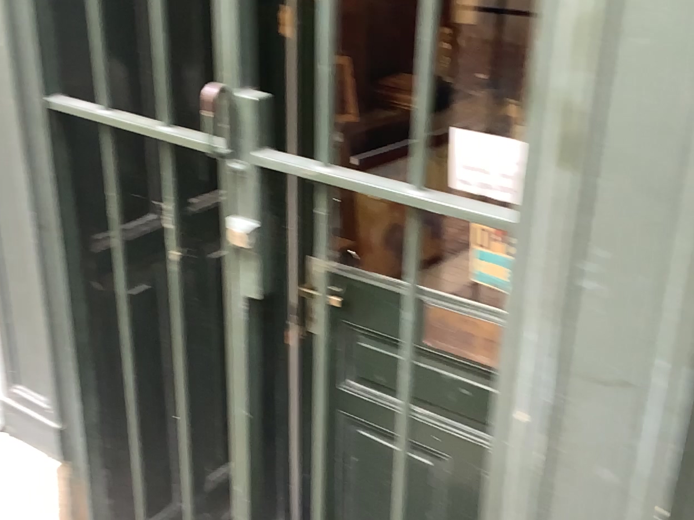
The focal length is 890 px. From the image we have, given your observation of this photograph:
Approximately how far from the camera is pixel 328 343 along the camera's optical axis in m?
2.11

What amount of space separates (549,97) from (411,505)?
57.5 inches

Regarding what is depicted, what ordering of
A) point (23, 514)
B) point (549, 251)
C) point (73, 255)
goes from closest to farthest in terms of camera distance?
point (549, 251) < point (73, 255) < point (23, 514)

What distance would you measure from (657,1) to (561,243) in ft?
0.80

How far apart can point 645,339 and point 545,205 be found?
17cm

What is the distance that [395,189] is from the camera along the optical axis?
1112 mm

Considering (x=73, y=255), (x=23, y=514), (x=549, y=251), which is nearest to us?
(x=549, y=251)

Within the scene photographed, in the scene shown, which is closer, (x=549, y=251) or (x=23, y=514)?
(x=549, y=251)

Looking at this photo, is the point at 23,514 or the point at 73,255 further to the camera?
the point at 23,514

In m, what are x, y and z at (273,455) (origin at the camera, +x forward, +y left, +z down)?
(2.30, 0.19, 0.51)

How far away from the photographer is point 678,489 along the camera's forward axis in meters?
0.97

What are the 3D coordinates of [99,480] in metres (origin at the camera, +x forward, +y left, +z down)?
(1.83, 0.52, 0.46)

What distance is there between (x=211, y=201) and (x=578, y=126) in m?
1.10

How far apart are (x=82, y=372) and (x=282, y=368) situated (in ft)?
2.01

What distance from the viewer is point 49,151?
4.76 feet

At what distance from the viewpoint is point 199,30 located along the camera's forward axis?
1.15 meters

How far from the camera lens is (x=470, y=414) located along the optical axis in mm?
1904

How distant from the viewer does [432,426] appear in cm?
198

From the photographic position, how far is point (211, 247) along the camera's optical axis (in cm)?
190

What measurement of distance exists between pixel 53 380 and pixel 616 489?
1041mm

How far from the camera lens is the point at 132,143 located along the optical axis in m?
1.67

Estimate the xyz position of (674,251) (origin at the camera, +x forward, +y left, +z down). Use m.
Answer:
(0.85, -0.31, -0.01)
